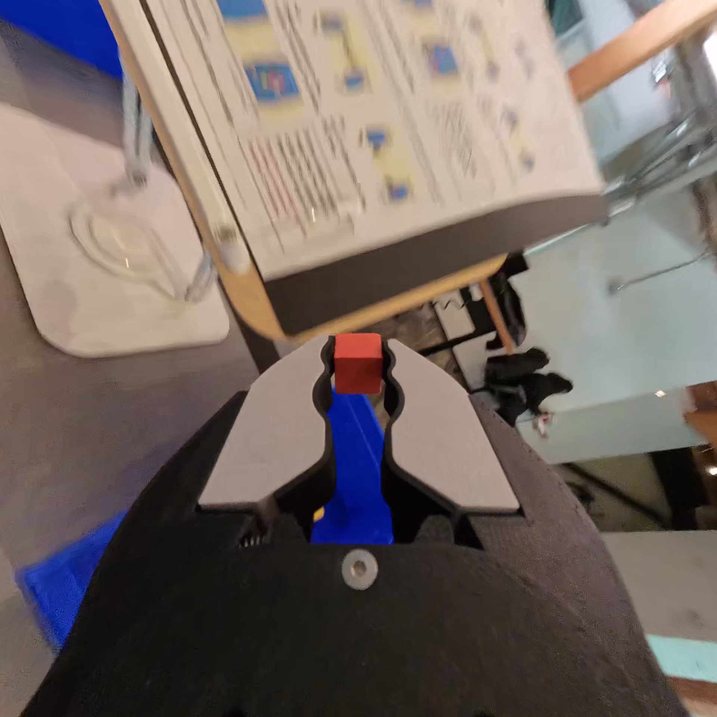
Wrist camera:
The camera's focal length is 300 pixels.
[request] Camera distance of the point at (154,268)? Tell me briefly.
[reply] Close to 30.9cm.
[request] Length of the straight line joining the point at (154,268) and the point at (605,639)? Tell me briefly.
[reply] I'd say 38.6cm.
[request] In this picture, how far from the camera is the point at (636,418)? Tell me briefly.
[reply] I'd say 497.6cm.
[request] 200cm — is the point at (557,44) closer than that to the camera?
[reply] No
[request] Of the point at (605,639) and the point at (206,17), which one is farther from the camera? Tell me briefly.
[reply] The point at (206,17) is the more distant one.
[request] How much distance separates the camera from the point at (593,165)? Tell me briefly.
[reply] About 35.6cm from the camera.
